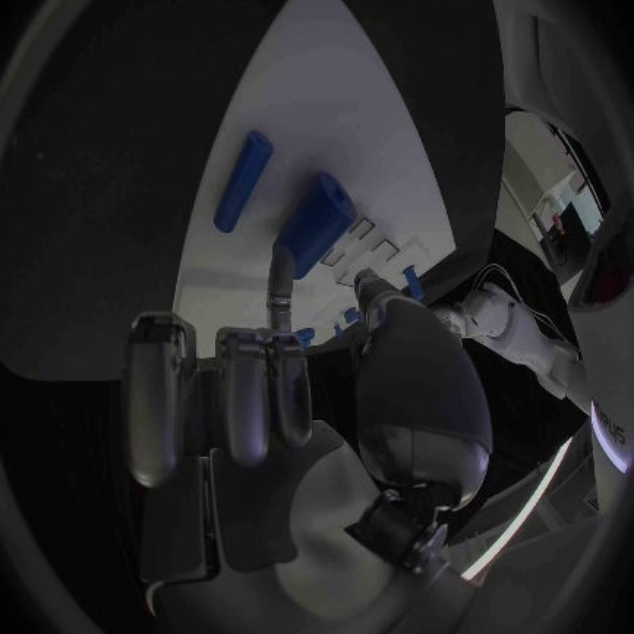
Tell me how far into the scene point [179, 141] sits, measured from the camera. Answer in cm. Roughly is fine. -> 7 cm
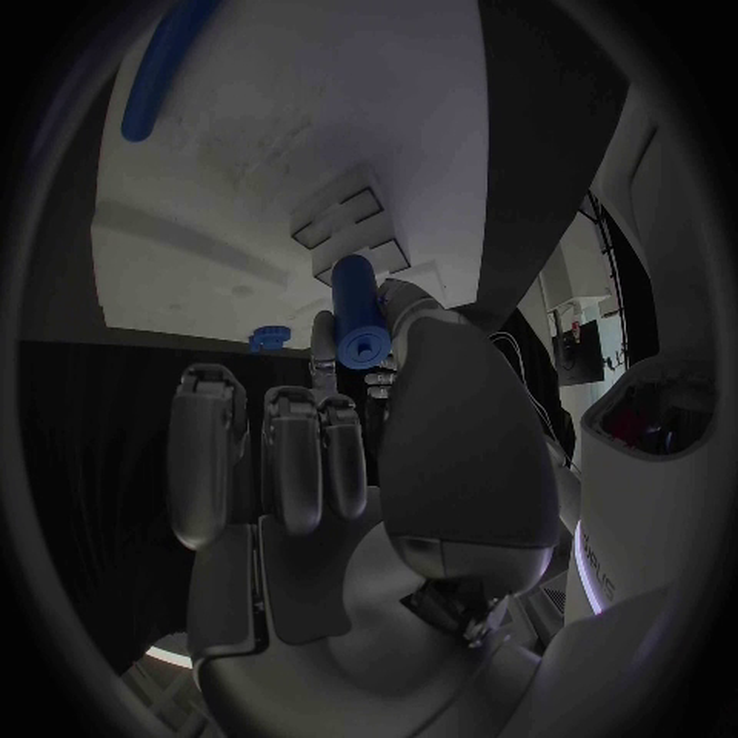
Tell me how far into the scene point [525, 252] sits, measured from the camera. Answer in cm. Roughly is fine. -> 17 cm
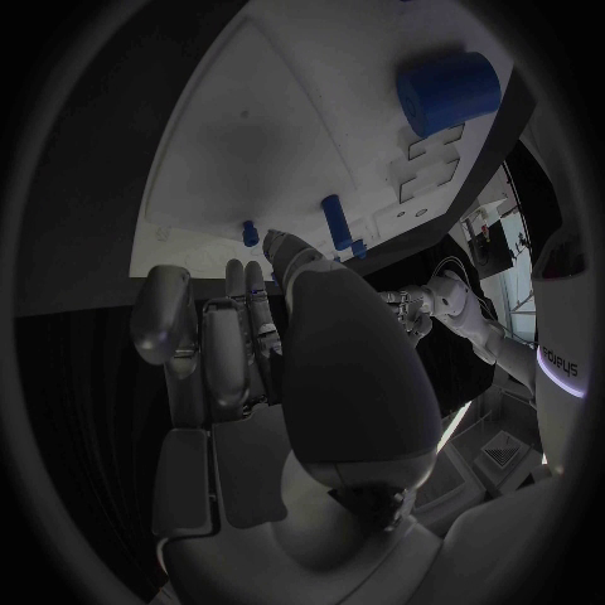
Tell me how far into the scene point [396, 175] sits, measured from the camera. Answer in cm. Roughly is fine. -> 12 cm
